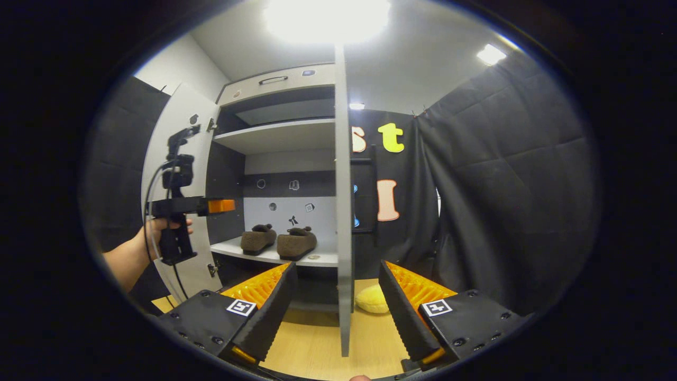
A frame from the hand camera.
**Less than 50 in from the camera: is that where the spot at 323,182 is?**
yes

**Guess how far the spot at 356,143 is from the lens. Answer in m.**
1.191 m

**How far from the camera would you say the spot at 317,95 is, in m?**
0.500 m

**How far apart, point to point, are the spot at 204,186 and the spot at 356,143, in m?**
1.028 m

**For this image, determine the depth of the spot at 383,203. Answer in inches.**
44.6 in

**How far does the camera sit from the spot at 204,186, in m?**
0.454 m

